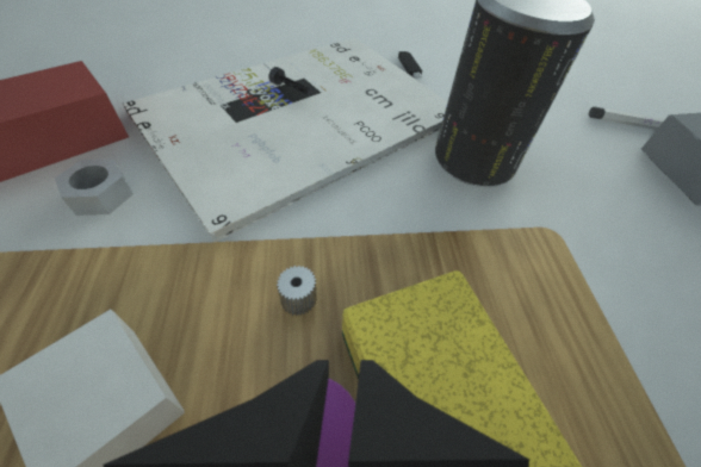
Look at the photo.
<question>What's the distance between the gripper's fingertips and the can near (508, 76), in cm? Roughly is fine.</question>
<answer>18 cm</answer>
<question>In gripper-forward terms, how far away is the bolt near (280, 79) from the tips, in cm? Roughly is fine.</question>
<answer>22 cm</answer>
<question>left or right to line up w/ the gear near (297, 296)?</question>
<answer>left</answer>
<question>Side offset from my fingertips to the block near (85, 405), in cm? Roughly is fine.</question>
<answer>left 10 cm</answer>
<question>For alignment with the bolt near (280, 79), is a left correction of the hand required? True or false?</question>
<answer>true</answer>
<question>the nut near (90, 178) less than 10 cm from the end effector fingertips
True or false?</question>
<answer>false</answer>
